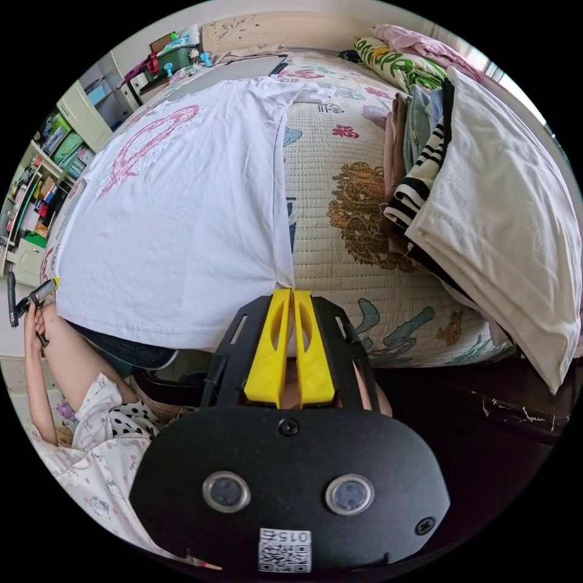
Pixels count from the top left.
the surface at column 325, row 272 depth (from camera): 0.232 meters.
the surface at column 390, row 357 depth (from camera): 0.271 meters.
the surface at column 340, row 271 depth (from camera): 0.232 meters.
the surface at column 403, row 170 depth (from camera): 0.200 meters.
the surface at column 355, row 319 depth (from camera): 0.235 meters.
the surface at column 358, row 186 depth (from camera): 0.249 meters.
